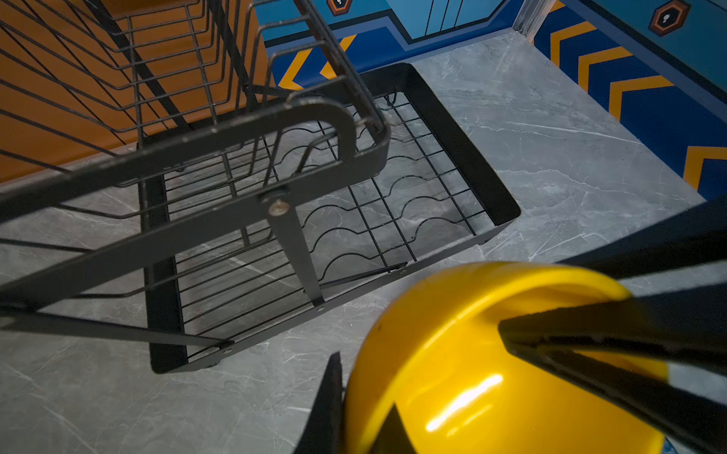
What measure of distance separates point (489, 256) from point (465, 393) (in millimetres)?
274

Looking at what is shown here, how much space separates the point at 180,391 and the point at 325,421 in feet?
1.023

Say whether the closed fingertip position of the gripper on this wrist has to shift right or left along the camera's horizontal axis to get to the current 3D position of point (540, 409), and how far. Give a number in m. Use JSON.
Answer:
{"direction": "right", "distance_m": 0.079}

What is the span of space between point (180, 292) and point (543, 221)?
19.91 inches

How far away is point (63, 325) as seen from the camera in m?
0.100

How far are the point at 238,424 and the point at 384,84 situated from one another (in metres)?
0.474

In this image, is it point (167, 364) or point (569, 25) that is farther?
point (569, 25)

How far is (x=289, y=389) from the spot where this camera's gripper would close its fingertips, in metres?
0.236

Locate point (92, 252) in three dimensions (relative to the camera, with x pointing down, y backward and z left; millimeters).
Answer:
(9, -83, 85)

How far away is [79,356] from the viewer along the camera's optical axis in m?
0.291

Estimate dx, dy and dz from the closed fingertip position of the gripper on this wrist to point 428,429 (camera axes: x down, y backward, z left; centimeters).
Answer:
(2.9, -1.1, -3.2)

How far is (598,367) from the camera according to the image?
8.6cm

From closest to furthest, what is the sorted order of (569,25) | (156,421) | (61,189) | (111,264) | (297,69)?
(61,189) < (111,264) < (156,421) < (297,69) < (569,25)

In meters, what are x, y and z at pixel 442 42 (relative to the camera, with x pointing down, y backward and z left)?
(-0.368, -0.557, -0.192)

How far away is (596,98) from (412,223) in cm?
51.6

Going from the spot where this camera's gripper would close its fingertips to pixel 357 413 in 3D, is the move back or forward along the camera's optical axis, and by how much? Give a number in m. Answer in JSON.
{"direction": "back", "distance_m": 0.031}

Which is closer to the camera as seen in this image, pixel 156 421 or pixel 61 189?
pixel 61 189

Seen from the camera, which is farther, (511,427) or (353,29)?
(353,29)

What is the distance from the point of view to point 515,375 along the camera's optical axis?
11.2cm

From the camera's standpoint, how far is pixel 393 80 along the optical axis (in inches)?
16.65

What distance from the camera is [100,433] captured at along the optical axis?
26.4 cm

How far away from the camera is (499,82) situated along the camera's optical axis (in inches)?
19.49

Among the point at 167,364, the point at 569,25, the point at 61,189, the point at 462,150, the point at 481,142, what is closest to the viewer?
the point at 61,189

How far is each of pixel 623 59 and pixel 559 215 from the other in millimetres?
353

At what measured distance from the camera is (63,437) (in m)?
0.261

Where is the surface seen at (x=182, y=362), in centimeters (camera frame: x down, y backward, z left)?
(13.6, -26.3, 17.7)

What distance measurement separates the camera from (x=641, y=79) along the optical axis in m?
0.463
